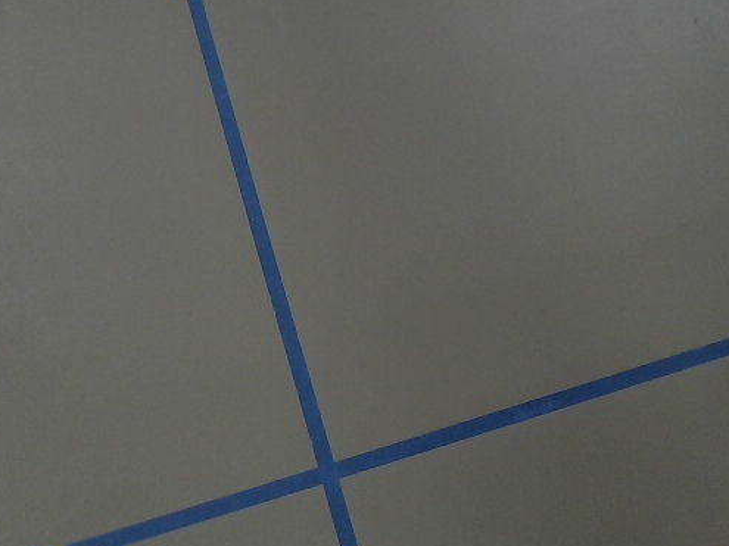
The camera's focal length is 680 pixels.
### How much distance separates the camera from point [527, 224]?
0.431 meters.

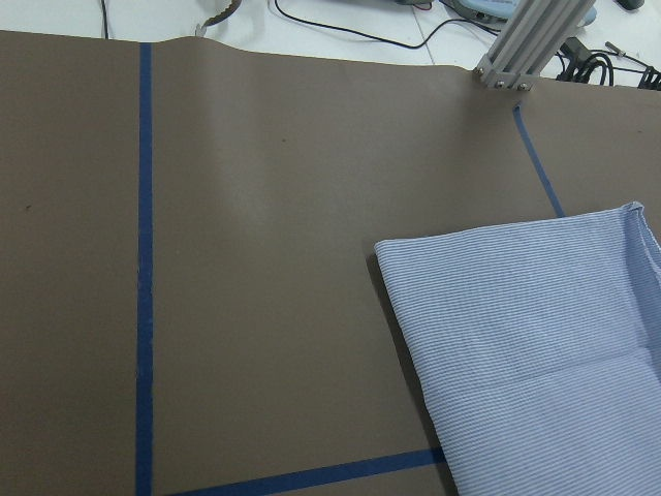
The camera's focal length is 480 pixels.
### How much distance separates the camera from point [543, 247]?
0.457 meters.

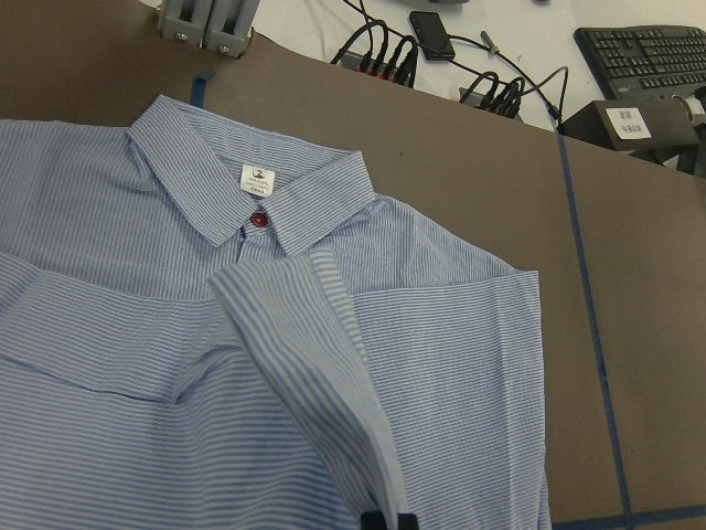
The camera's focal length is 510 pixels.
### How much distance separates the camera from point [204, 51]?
0.413 meters.

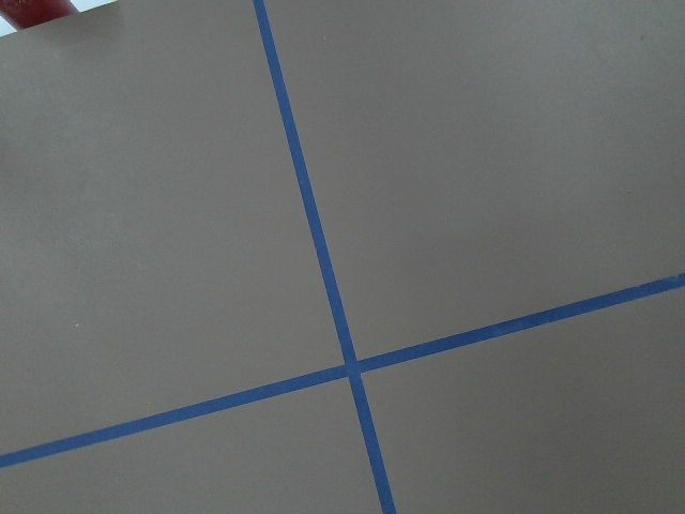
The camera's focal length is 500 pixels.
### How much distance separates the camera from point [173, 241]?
0.434 meters.

